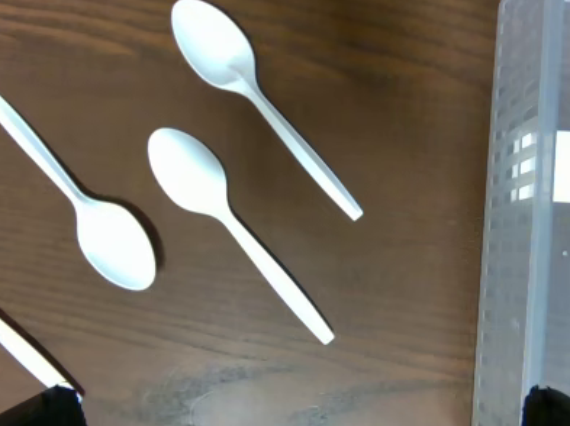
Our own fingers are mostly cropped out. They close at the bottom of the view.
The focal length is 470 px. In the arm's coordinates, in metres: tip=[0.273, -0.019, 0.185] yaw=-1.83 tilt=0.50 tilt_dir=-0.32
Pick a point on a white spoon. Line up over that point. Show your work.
White spoon: at (186, 165)
Where the gripper would land: (284, 315)
Offset right in the image: about -0.062 m
Offset up in the image: about 0.091 m
Image right, in the arm's axes = (cos(yaw), sin(yaw)) = (cos(-1.83), sin(-1.83)) = (-0.256, -0.967)
Image up, in the arm's axes = (-sin(yaw), cos(yaw)) = (0.967, -0.256)
Move = offset right * image right + offset up * image up = -0.062 * (-0.256, -0.967) + 0.091 * (0.967, -0.256) = (0.104, 0.037) m
New position = tip + move = (0.273, -0.019) + (0.104, 0.037) = (0.377, 0.018) m
Distance to move = sqrt(0.104^2 + 0.037^2) = 0.110 m
Already lined up (within 0.02 m)? 0.110 >= 0.02, so no
